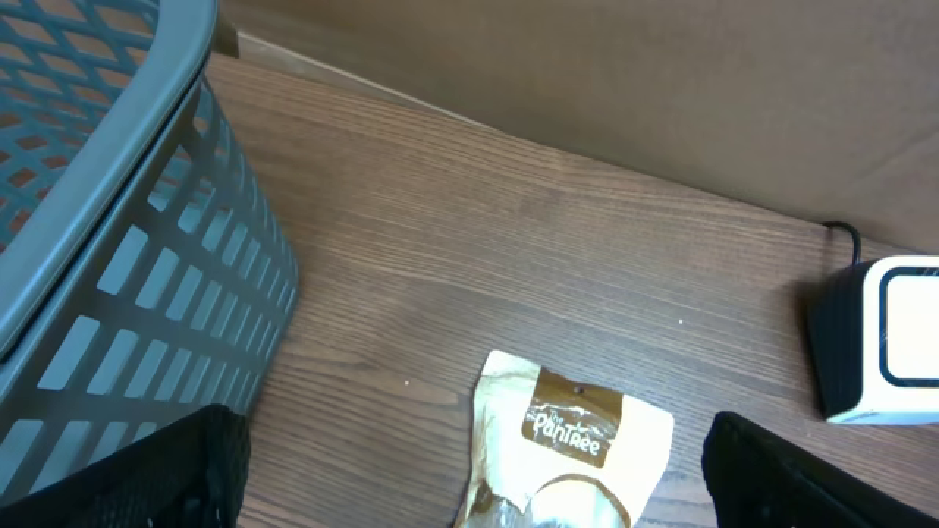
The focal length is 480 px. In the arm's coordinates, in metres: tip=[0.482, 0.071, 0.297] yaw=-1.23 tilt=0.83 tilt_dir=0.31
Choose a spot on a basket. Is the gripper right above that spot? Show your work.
Basket: pixel (148, 263)
Spot straight below the gripper: (456, 448)
Offset right in the picture ≈ -0.125 m
Offset up in the picture ≈ 0.064 m
Picture right, in the arm's axes = (cos(yaw), sin(yaw)) = (cos(-1.23), sin(-1.23)) = (0.334, -0.942)
Picture up, in the arm's axes = (-sin(yaw), cos(yaw)) = (0.942, 0.334)
Move = offset right × picture right + offset up × picture up = -0.125 × (0.334, -0.942) + 0.064 × (0.942, 0.334) = (0.019, 0.139) m
Goal = tip + move = (0.482, 0.071) + (0.019, 0.139) = (0.501, 0.210) m
Distance to move = √(0.019² + 0.139²) = 0.140 m
Lined up (within 0.02 m)? 0.140 ≥ 0.02, so no
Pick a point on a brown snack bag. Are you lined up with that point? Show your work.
Brown snack bag: pixel (572, 440)
Spot straight below the gripper: (456, 448)
Offset right in the picture ≈ 0.086 m
Offset up in the picture ≈ 0.006 m
Picture right, in the arm's axes = (cos(yaw), sin(yaw)) = (cos(-1.23), sin(-1.23)) = (0.334, -0.942)
Picture up, in the arm's axes = (-sin(yaw), cos(yaw)) = (0.942, 0.334)
Move = offset right × picture right + offset up × picture up = 0.086 × (0.334, -0.942) + 0.006 × (0.942, 0.334) = (0.034, -0.079) m
Goal = tip + move = (0.482, 0.071) + (0.034, -0.079) = (0.516, -0.008) m
Distance to move = √(0.034² + (-0.079)²) = 0.086 m
Lined up (within 0.02 m)? 0.086 ≥ 0.02, so no
